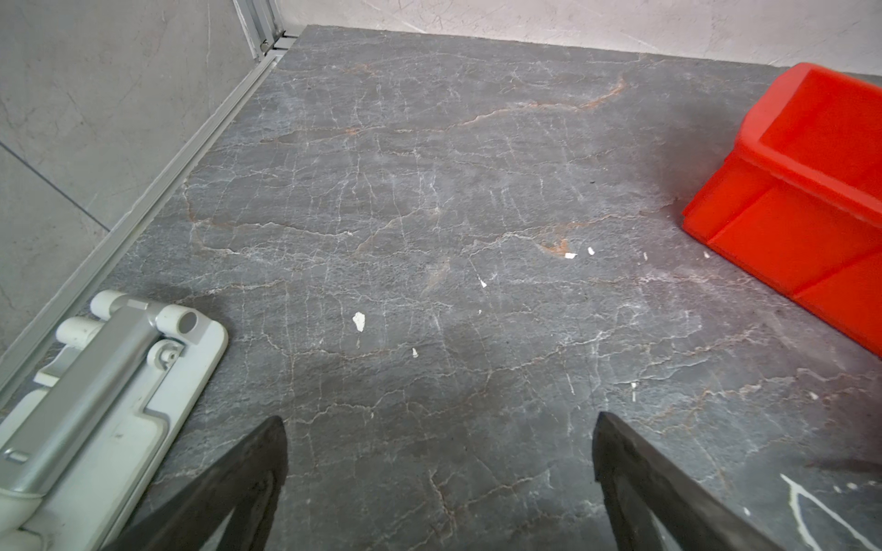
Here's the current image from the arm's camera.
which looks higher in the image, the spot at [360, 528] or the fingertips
the fingertips

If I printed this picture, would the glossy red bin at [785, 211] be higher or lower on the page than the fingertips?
higher

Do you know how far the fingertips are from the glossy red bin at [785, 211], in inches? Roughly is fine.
8

